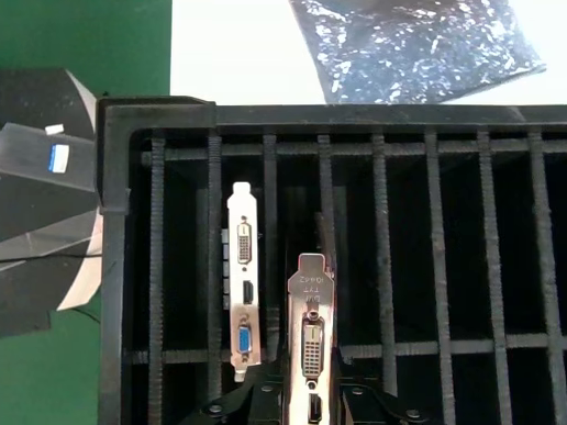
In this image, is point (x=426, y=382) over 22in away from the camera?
No
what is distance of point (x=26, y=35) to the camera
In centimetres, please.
115.3cm
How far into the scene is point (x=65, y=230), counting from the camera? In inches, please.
34.1in
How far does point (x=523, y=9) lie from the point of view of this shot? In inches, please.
17.5in
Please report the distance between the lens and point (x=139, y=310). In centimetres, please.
29.9cm
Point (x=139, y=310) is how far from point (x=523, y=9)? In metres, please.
0.475m
